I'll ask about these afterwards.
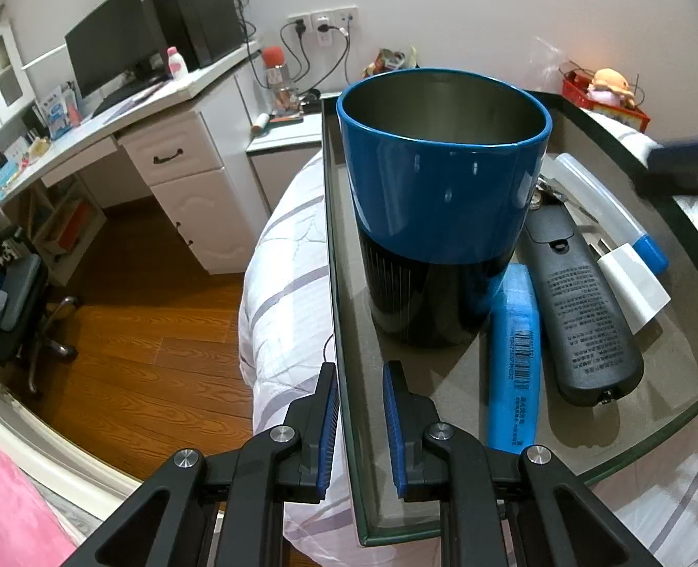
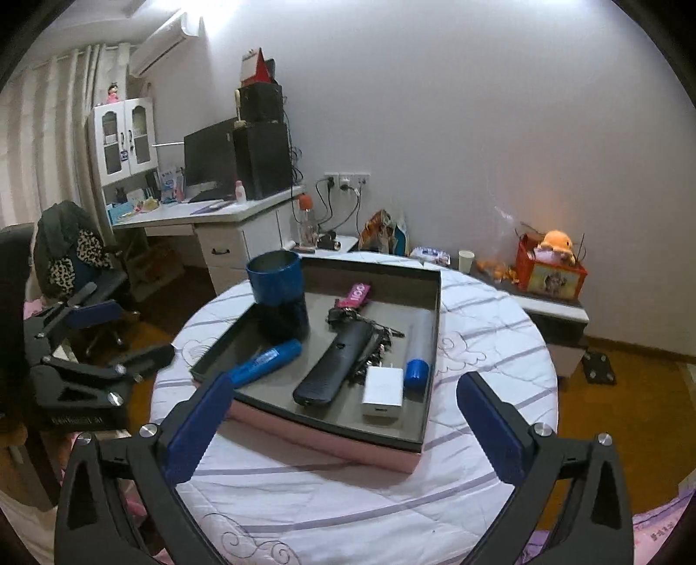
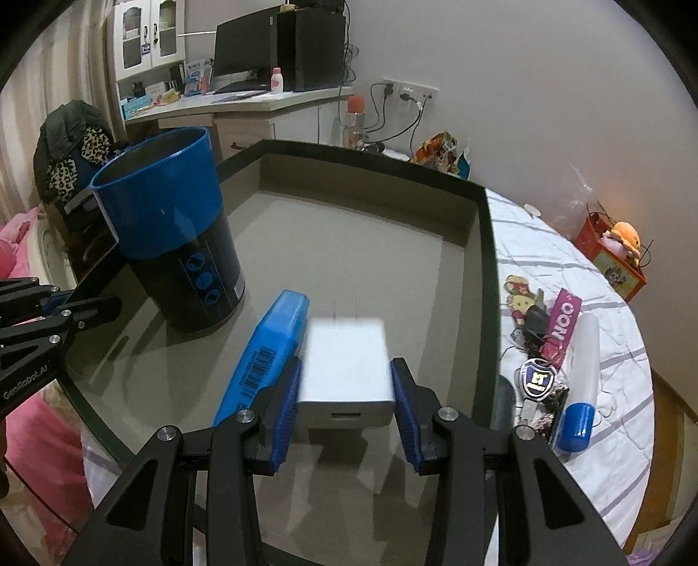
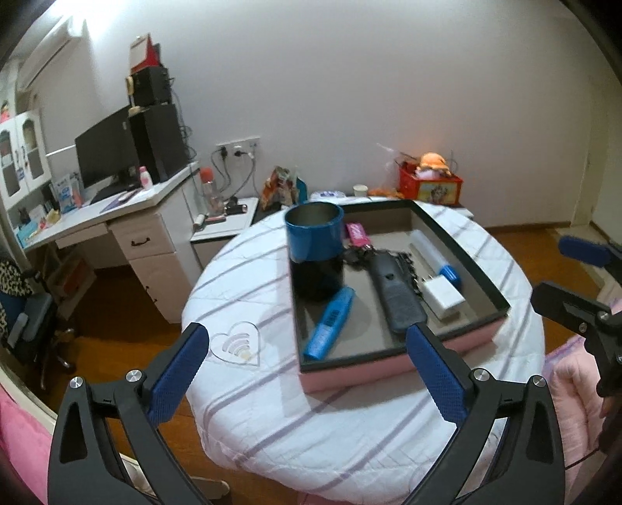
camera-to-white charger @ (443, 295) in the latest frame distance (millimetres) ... 253
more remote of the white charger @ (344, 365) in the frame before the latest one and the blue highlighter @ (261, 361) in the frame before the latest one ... blue highlighter
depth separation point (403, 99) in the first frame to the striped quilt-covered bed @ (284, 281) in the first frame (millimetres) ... 85
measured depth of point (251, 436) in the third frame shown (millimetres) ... 70
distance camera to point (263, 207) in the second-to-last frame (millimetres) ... 247
